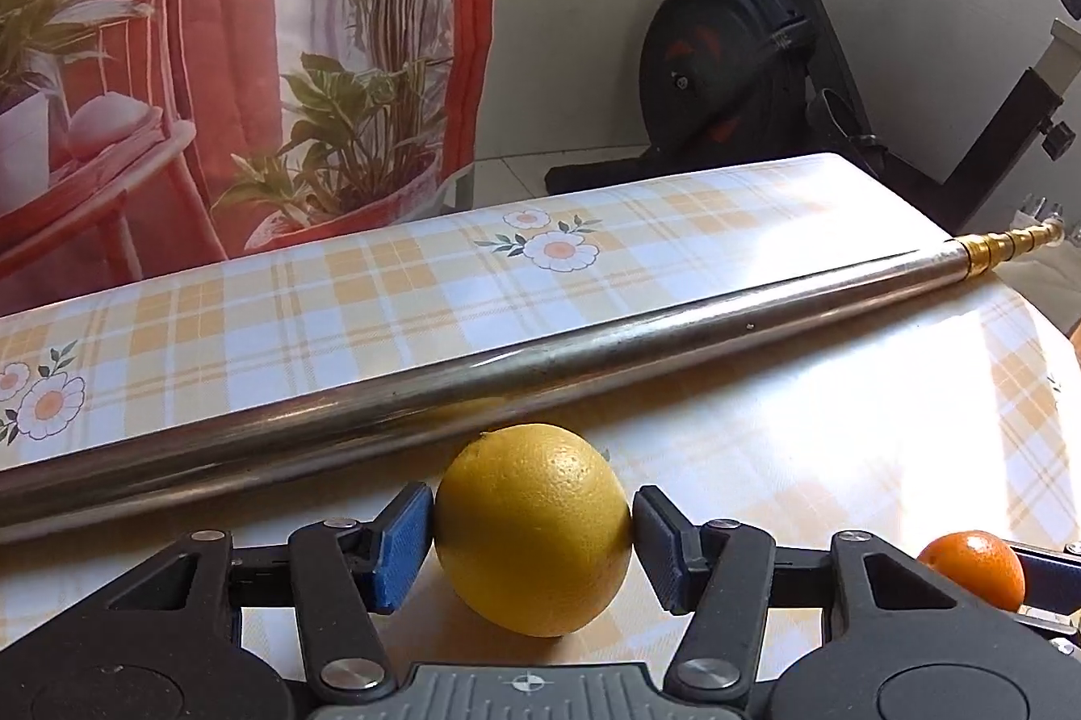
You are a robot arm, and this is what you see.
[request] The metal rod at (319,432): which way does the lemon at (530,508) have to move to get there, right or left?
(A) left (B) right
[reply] A
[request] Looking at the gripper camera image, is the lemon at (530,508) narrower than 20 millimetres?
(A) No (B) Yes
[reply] A
